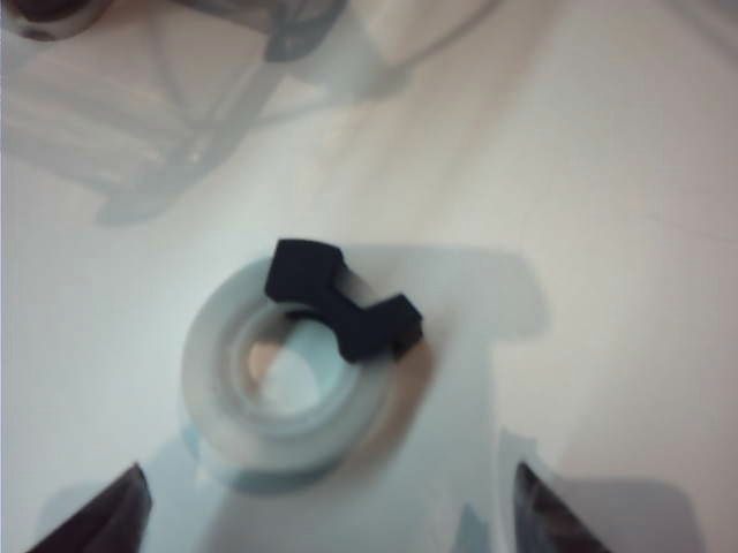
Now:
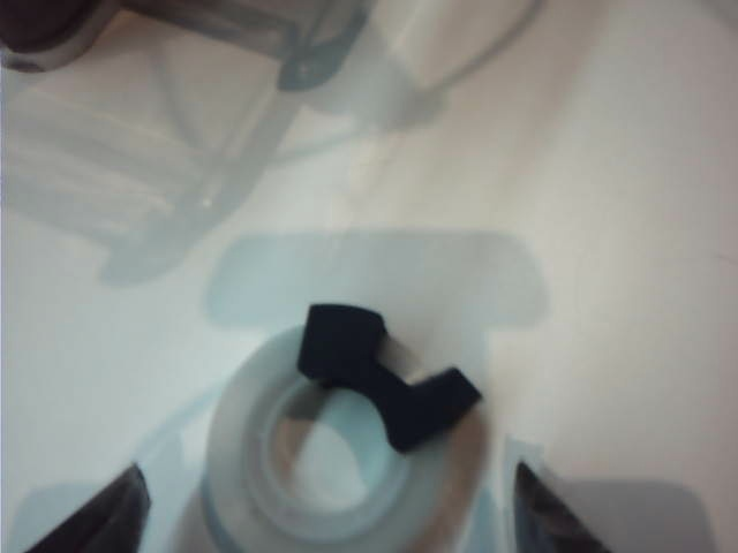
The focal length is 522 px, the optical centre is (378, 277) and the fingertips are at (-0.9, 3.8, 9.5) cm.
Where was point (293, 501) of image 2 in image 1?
[256, 408]
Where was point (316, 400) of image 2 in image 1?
[283, 328]
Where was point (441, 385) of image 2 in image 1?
[387, 306]
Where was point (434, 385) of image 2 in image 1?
[381, 307]
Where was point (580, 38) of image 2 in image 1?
[537, 27]
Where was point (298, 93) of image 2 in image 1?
[281, 64]
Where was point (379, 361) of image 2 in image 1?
[337, 287]
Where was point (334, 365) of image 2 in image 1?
[297, 290]
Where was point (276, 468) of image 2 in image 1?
[243, 380]
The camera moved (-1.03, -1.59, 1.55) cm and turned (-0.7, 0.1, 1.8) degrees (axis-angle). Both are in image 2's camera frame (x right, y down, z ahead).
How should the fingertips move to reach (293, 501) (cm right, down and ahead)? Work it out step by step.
Match in image 1: (256, 408)
Lens distortion: small
Corrected for the turn = (256, 408) rotated by (0.7, -0.1, -1.8) degrees = (259, 405)
Shift in y = 405 - 501 = -96 px
Pixels from centre = 405 - 277 = 128 px
Depth = (focal length · move down - pixels from centre · move ahead) / shift = (522 · (-1.59) - 128 · 1.55) / (-96) = (-829.98 - 198.4) / (-96) = -1028.38 / (-96) = 10.7 cm
Right of the camera = (x - centre x) · depth / focal length = (293 - 378) · 10.7 / 522 = -1.7 cm
Down from the camera = (y - centre y) · depth / focal length = (501 - 277) · 10.7 / 522 = 4.6 cm
From the fingertips = (right, down, depth) - fingertips = (-1.7, 4.6, 10.7) - (-0.9, 3.8, 9.5) = (-0.8, 0.8, 1.2) cm
Between the fingers? maybe
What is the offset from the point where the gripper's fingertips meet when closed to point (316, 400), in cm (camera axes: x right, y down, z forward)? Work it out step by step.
Match in image 1: (283, 328)
Lens distortion: small
Corrected for the turn = (283, 328) rotated by (0.7, -0.1, -1.8) degrees = (284, 325)
Shift in y = 325 - 400 = -75 px
Pixels from centre = 325 - 277 = 48 px
Depth = (focal length · move down - pixels from centre · move ahead) / shift = (522 · (-1.59) - 48 · 1.55) / (-75) = (-829.98 - 74.4) / (-75) = -904.38 / (-75) = 12.1 cm
Right of the camera = (x - centre x) · depth / focal length = (316 - 378) · 12.1 / 522 = -1.4 cm
Down from the camera = (y - centre y) · depth / focal length = (400 - 277) · 12.1 / 522 = 2.9 cm
From the fingertips = (right, down, depth) - fingertips = (-1.4, 2.9, 12.1) - (-0.9, 3.8, 9.5) = (-0.5, -0.9, 2.6) cm
Between the fingers? no
